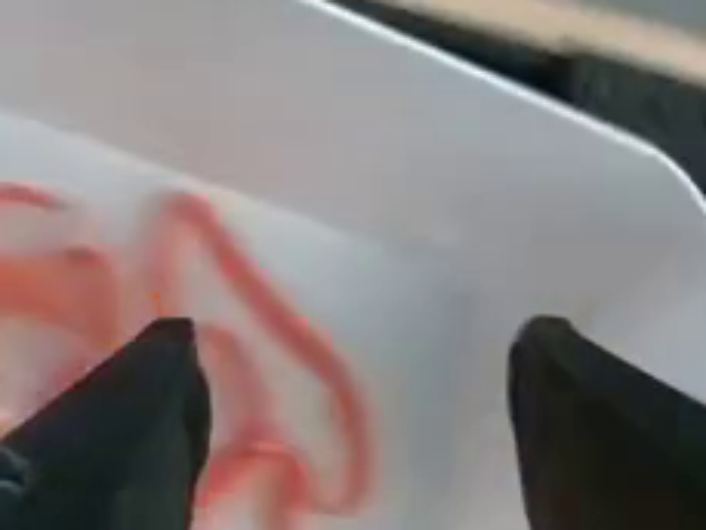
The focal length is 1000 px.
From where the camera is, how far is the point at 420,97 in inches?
6.80

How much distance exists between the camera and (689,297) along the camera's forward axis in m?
0.193

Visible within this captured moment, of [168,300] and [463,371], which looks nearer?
[168,300]

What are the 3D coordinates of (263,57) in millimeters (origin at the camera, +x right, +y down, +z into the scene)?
(-15, -35, 168)

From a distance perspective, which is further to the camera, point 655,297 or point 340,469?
point 340,469

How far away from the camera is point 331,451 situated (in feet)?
0.738

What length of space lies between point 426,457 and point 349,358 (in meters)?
0.029

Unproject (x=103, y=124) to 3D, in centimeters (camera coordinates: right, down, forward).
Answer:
(-5.1, -2.9, 20.2)

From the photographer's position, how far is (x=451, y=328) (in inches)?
9.50

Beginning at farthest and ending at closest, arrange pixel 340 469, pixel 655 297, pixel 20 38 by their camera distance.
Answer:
pixel 340 469 > pixel 655 297 > pixel 20 38

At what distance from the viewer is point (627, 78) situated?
0.895 ft

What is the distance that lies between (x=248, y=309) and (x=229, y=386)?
17mm

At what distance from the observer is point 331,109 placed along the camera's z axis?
182mm

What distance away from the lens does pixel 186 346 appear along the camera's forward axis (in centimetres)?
9.6

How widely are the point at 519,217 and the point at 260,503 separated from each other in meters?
0.081

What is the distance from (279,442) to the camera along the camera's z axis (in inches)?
8.63

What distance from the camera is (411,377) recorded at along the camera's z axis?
9.33 inches

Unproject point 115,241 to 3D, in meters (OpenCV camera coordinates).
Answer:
(-0.050, -0.005, 0.209)

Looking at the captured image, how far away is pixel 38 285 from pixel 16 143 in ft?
0.099

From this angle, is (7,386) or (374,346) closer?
(7,386)

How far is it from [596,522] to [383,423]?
0.145 meters

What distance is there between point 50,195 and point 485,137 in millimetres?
90

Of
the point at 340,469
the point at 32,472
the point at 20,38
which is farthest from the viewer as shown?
the point at 340,469
